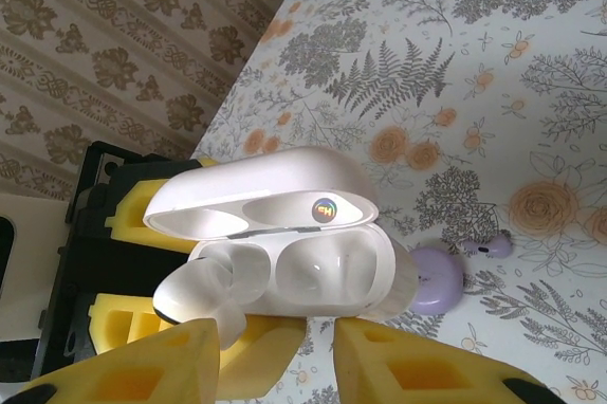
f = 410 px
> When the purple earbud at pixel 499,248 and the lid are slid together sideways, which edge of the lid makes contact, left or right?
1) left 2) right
2) right
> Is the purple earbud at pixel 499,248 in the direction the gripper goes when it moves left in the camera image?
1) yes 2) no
2) no
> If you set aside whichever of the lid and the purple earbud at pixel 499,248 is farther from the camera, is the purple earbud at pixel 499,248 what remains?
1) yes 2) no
2) no
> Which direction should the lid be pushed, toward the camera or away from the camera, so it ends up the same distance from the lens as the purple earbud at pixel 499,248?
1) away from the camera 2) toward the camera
1) away from the camera
